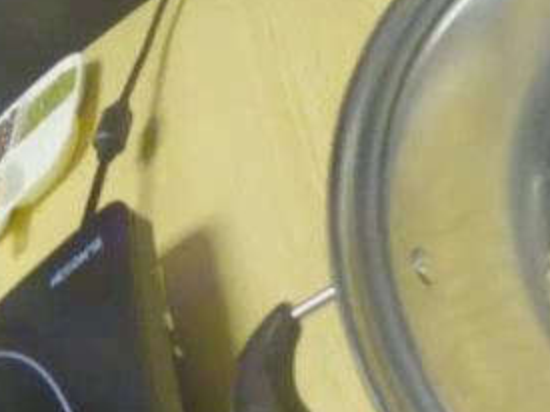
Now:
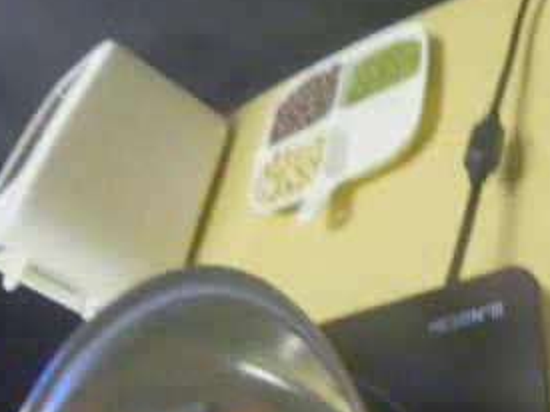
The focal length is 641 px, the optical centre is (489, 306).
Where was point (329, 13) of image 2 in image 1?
[1, 62]
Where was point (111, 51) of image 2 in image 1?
out of view
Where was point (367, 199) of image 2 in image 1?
[39, 220]
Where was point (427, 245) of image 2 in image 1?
hidden
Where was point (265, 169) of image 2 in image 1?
out of view
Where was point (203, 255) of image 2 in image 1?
out of view
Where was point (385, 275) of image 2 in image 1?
hidden
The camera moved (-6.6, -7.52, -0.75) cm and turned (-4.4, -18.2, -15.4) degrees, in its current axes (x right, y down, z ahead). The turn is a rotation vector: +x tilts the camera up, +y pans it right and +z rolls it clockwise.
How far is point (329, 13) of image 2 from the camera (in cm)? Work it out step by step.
Same point in image 1: (1, 62)
Lens distortion: too large to triangulate
Estimated depth: about 48.7 cm
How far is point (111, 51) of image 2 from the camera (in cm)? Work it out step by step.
Same point in image 1: out of view, so can't triangulate
Estimated depth: about 44.1 cm
